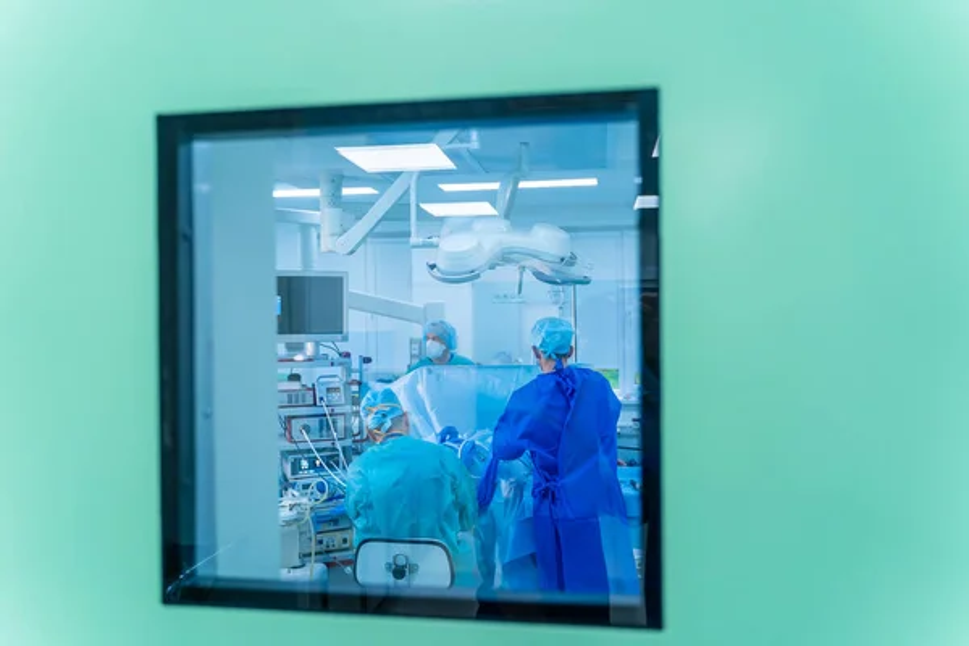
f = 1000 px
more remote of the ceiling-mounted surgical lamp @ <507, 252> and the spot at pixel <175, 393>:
ceiling-mounted surgical lamp @ <507, 252>
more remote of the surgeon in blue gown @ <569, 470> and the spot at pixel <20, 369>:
surgeon in blue gown @ <569, 470>
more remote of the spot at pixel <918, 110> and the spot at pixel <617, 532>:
spot at pixel <617, 532>
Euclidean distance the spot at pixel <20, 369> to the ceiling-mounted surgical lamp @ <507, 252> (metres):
2.11
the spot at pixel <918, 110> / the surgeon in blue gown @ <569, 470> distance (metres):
2.67
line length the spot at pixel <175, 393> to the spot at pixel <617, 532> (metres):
2.82
